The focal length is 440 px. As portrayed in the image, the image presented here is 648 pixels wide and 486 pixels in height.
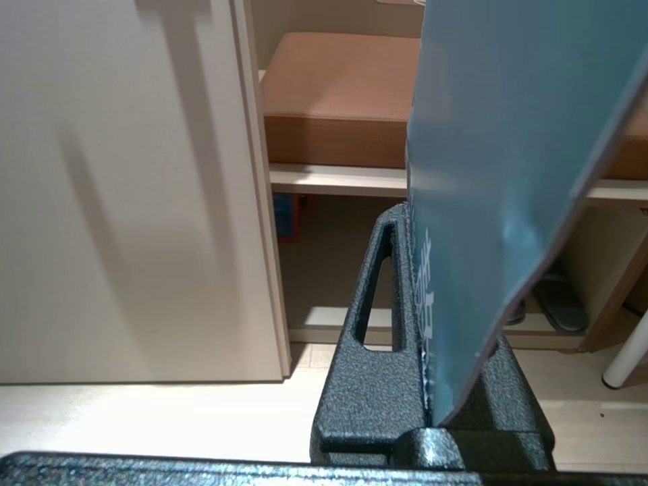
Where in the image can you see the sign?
(509,136)

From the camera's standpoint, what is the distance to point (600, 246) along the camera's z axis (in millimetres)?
845

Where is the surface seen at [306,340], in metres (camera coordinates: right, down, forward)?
(-0.039, 0.220, 0.993)

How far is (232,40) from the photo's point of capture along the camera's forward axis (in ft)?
1.631

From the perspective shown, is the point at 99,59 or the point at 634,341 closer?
the point at 99,59

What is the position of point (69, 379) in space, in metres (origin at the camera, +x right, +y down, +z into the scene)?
(-0.508, 0.274, 0.921)

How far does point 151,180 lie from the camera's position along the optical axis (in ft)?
2.027

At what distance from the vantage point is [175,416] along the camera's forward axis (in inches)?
34.48

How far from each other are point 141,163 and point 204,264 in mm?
186

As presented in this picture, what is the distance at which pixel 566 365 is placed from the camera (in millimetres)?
917

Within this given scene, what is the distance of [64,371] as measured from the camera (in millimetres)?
904

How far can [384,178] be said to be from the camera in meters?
0.729

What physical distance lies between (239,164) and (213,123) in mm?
62

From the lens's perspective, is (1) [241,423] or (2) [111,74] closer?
(2) [111,74]

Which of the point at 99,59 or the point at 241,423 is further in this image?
the point at 241,423

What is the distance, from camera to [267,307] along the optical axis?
2.553 ft

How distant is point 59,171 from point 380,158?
0.467 metres

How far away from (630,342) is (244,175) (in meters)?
0.786
